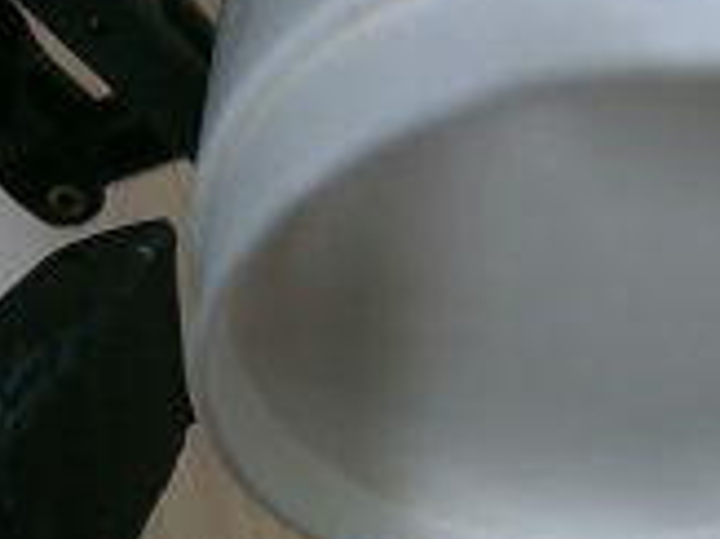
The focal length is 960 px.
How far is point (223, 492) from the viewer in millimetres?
212

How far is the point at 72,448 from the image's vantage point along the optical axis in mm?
75

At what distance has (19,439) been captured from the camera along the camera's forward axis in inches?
2.69

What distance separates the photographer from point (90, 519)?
78 millimetres

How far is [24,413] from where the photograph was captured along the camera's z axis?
0.069 metres

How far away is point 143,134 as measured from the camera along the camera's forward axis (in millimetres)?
118

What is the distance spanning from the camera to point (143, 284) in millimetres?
86

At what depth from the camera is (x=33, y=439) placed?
0.070m
